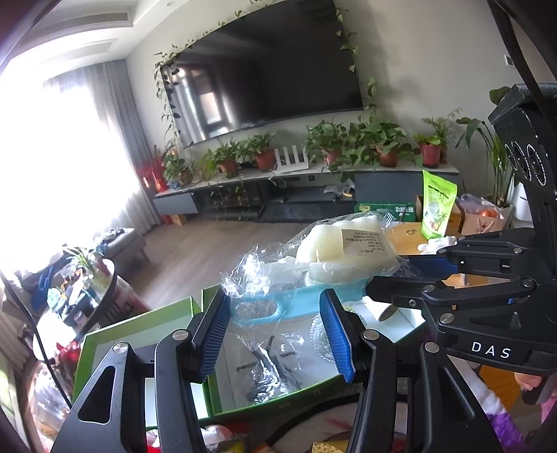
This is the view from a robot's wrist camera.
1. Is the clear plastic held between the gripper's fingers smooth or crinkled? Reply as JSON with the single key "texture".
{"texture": "crinkled"}
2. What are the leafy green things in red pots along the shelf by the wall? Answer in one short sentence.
They are potted plants.
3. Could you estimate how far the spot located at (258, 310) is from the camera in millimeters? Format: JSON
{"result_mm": 109}
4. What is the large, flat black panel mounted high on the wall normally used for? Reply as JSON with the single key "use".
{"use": "watching video or television"}
